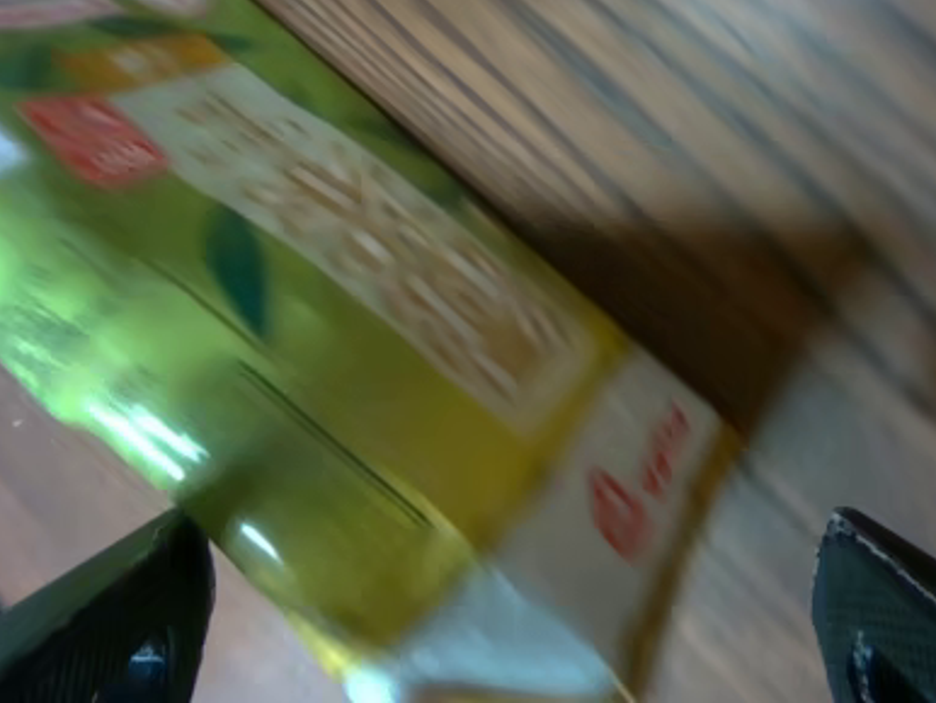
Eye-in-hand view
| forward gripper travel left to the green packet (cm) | 0.9 |
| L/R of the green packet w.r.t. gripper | left |
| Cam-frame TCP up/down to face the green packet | up |
